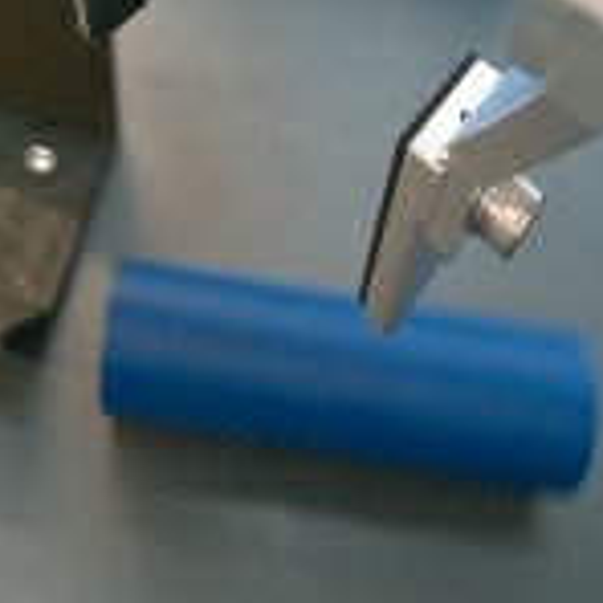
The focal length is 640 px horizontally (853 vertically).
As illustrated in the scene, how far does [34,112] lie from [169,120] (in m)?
0.06

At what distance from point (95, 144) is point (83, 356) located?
0.235 ft

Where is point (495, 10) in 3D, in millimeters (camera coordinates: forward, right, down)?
(341, 99, -114)

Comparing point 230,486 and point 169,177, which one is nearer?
point 230,486

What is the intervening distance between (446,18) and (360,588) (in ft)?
0.73

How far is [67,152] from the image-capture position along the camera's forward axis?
0.821 feet

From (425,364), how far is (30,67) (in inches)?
6.90

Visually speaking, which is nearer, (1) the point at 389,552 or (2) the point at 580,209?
(1) the point at 389,552

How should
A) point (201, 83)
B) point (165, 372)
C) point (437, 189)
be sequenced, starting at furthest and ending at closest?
1. point (201, 83)
2. point (165, 372)
3. point (437, 189)

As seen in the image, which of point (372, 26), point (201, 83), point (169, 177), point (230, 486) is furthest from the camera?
point (372, 26)

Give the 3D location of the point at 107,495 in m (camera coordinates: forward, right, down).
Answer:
(0.205, -0.064, 0.048)

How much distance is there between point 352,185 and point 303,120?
0.03 m

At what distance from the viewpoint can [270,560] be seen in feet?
0.68

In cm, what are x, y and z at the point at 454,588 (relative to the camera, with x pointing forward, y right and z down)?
(21.5, 4.8, 6.8)

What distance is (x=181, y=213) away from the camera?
0.26 m

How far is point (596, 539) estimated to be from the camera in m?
0.23

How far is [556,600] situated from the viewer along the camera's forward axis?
0.22m

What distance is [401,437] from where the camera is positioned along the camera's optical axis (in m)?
0.20

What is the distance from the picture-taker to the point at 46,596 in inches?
7.47

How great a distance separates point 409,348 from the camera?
202 millimetres

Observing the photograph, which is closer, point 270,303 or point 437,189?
point 437,189

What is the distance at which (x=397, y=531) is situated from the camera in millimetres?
219

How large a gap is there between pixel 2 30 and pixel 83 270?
7.9 cm
